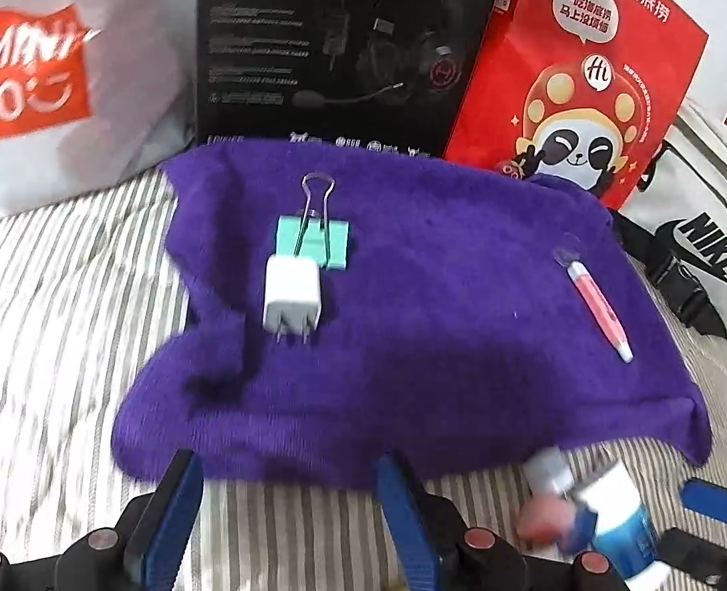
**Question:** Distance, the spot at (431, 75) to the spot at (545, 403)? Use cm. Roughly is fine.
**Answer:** About 24 cm, straight-line.

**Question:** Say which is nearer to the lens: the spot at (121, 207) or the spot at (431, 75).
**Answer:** The spot at (121, 207) is nearer the lens.

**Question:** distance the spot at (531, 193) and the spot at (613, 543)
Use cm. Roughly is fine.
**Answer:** They're about 27 cm apart.

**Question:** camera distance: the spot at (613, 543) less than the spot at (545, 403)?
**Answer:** yes

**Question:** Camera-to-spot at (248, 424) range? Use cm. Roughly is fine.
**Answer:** The camera is 14 cm from the spot at (248, 424).

